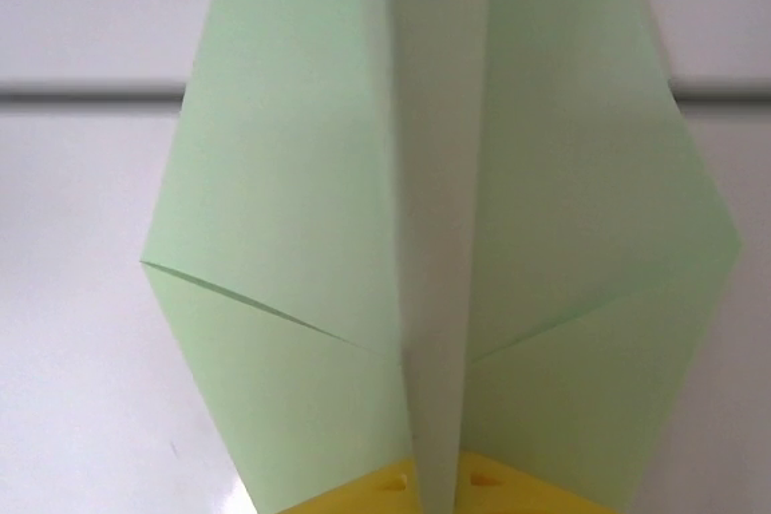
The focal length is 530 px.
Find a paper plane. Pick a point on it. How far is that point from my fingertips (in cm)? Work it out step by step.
Where the fingertips would meet: pixel (439, 483), depth: about 9.3 cm
Paper plane: pixel (562, 228), depth: about 9.2 cm
Ahead = object depth - fingertip depth = 9.2 - 9.3 = -0.1 cm
Right of the fingertips: about 2.1 cm
Down from the fingertips: about -4.5 cm
Distance = sqrt(ahead^2 + right^2 + down^2) = sqrt((-0.1)^2 + 2.1^2 + (-4.5)^2) = 5.0 cm
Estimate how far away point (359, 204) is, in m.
0.097
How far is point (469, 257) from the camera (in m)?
0.095
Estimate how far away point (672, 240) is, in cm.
9.0
